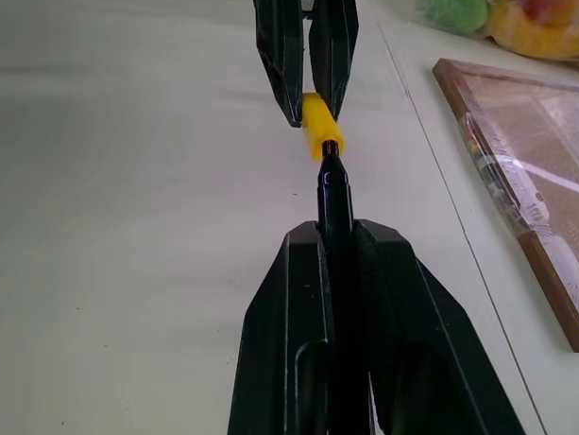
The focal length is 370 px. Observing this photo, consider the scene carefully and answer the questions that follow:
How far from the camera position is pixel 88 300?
0.195 m

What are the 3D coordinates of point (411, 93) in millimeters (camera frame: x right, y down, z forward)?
(131, -134, 402)

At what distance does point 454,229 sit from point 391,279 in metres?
0.272

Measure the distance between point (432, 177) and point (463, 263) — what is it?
84 mm

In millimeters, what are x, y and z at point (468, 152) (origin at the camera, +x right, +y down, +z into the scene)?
(178, -65, 373)

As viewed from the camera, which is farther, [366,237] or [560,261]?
[560,261]

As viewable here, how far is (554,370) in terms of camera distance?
0.866 feet

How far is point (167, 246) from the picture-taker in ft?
0.736

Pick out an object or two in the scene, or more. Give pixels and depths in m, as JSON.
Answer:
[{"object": "thin black marker", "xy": [334, 202], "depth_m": 0.097}]

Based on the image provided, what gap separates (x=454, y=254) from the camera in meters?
0.296

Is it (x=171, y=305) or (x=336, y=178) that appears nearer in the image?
(x=336, y=178)

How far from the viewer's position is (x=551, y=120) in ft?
1.445

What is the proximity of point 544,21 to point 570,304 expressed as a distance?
381 mm

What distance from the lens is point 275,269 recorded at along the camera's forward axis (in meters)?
0.074

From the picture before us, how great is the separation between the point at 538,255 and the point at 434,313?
302 millimetres

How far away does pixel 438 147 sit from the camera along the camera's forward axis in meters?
0.362

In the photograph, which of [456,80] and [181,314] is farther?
[456,80]

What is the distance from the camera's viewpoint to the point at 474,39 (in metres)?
0.521
